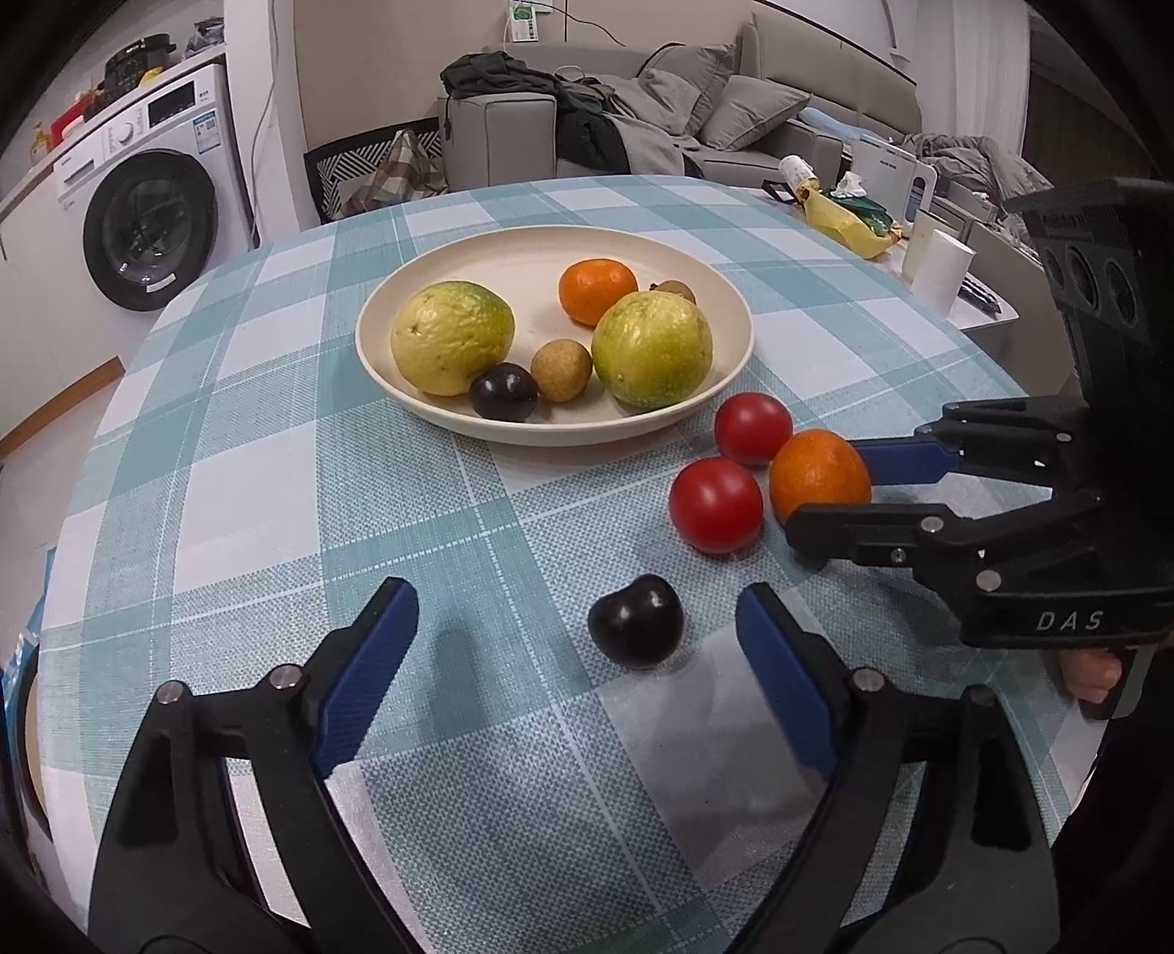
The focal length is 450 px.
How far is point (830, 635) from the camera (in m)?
0.126
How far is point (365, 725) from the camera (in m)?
0.073
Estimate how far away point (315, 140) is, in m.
1.155
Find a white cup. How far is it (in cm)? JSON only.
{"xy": [939, 268], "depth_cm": 45.7}
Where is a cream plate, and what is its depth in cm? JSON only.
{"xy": [455, 418], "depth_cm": 14.9}
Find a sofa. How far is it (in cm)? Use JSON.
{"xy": [502, 137], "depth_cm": 87.1}
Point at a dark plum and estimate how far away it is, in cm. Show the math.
Position in the image: (637, 620)
Endpoints: (597, 648), (681, 603)
Span in pixels = √((681 - 597)² + (648 - 603)²) = 95 px
Real span ≈ 2.5 cm
Distance from the camera = focal length · real span / span in pixels = 450 · 2.5 / 95 = 11.8 cm
